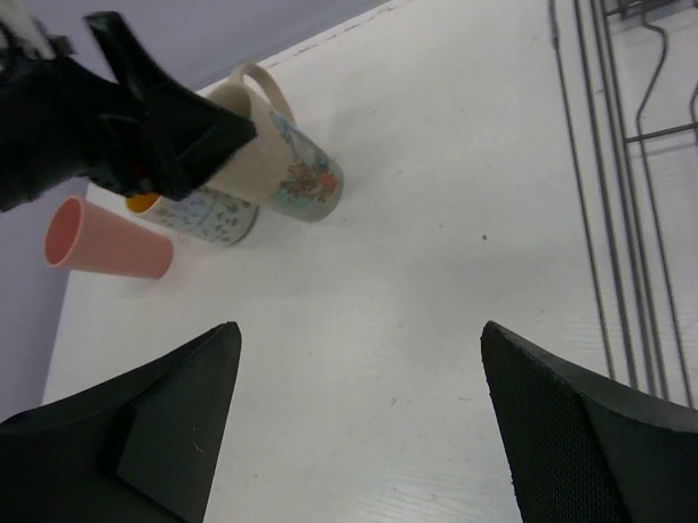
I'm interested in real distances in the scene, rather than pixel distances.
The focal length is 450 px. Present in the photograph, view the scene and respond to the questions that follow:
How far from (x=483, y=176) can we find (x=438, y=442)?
223mm

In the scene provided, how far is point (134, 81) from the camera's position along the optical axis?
23.8cm

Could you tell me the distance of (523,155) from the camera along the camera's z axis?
36.7 centimetres

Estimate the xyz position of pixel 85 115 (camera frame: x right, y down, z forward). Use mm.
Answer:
(-138, -76, 238)

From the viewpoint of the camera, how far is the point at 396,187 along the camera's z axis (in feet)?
1.416

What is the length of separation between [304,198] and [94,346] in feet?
1.472

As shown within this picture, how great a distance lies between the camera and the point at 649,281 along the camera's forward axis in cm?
29.4

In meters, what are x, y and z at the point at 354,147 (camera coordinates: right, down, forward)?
(0.006, -0.119, 0.475)

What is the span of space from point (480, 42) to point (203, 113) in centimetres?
28.1

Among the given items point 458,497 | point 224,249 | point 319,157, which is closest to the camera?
point 458,497

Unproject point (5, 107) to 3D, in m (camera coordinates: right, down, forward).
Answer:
(-0.169, -0.075, 0.225)

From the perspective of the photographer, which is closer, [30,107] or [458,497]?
[30,107]

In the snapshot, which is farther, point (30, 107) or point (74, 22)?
point (74, 22)

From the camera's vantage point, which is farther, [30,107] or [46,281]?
[46,281]

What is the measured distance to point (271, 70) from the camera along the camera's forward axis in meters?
0.595

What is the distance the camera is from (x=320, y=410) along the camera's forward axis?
41.6 cm

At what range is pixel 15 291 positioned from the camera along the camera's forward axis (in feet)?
2.415

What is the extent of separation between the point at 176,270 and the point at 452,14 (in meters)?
0.447

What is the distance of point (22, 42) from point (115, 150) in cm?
6.2

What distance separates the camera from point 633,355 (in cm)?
28.8

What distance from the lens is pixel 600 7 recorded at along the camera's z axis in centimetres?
36.1

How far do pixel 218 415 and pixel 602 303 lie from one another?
280 mm

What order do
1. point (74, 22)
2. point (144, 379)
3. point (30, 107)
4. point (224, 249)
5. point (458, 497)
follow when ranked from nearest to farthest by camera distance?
1. point (144, 379)
2. point (30, 107)
3. point (458, 497)
4. point (224, 249)
5. point (74, 22)
